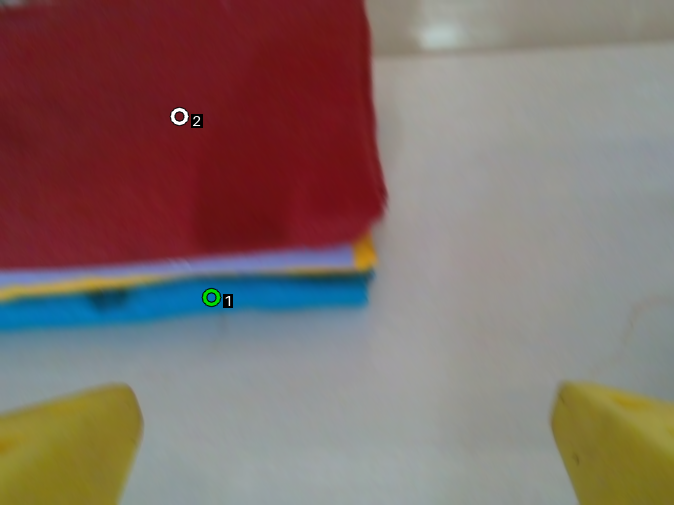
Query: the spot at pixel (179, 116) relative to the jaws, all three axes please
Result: left 7.2cm, then up 4.7cm, then forward 12.0cm
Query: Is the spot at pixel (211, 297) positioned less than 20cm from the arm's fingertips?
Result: yes
